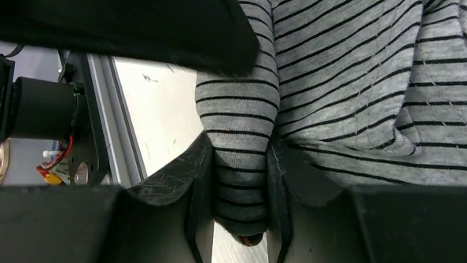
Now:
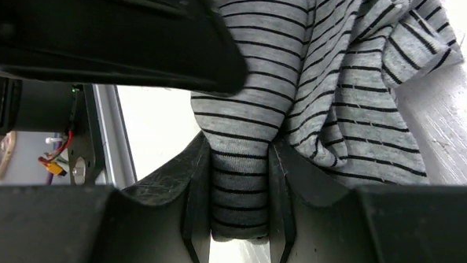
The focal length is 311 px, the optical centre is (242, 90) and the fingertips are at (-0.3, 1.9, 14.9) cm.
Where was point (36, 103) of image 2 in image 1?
[35, 109]
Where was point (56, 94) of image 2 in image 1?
[57, 98]
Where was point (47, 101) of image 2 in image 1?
[45, 107]
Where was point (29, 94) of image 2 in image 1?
[28, 99]
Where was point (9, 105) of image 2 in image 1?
[8, 110]
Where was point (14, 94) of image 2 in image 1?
[13, 97]
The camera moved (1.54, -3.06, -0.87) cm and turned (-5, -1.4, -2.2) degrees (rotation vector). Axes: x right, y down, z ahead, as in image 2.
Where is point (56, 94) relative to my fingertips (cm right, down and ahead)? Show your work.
Same point in image 1: (57, 98)
Lens distortion: small
Corrected for the turn = (57, 98) rotated by (5, 1.4, 2.2) degrees = (67, 64)
Disparity in y = 64 - 94 = -30 px
Pixels from centre = 64 - 90 = -26 px
Depth = (focal length * move down - pixels from centre * move ahead) / disparity = (311 * (-3.06) - (-26) * (-0.87)) / (-30) = (-951.66 - 22.62) / (-30) = -974.28 / (-30) = 32.5 cm
Right of the camera: about -19.6 cm
Down from the camera: about 0.4 cm
Offset = (right, down, depth) - fingertips = (-19.6, 0.4, 32.5) - (-0.3, 1.9, 14.9) = (-19.3, -1.5, 17.6) cm
Between the fingers? no
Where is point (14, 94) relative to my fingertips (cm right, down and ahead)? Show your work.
Same point in image 1: (13, 97)
Lens distortion: small
Corrected for the turn = (13, 97) rotated by (5, 1.4, 2.2) degrees = (24, 61)
Disparity in y = 61 - 94 = -33 px
Pixels from centre = 61 - 90 = -29 px
Depth = (focal length * move down - pixels from centre * move ahead) / disparity = (311 * (-3.06) - (-29) * (-0.87)) / (-33) = (-951.66 - 25.23) / (-33) = -976.89 / (-33) = 29.6 cm
Right of the camera: about -22.0 cm
Down from the camera: about 0.4 cm
Offset = (right, down, depth) - fingertips = (-22.0, 0.4, 29.6) - (-0.3, 1.9, 14.9) = (-21.7, -1.5, 14.7) cm
Between the fingers? no
